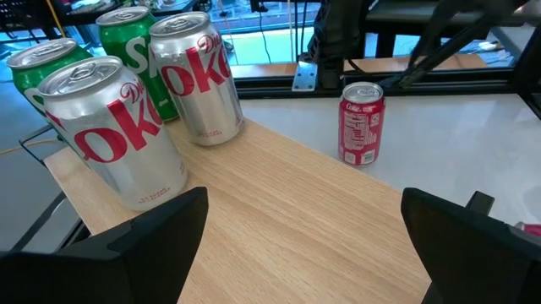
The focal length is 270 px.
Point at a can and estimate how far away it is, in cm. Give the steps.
Pixel: (111, 127)
Edge pixels: (77, 153), (157, 112)
Apparent size = sqrt((157 - 77)**2 + (153 - 112)**2) = 90 px
Physical size ~ 6.3 cm
Distance from the camera = focal length * physical size / apparent size = 270 * 6.3 / 90 = 18.9 cm
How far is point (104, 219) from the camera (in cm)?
25.3
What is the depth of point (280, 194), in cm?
24.5
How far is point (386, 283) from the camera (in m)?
0.179
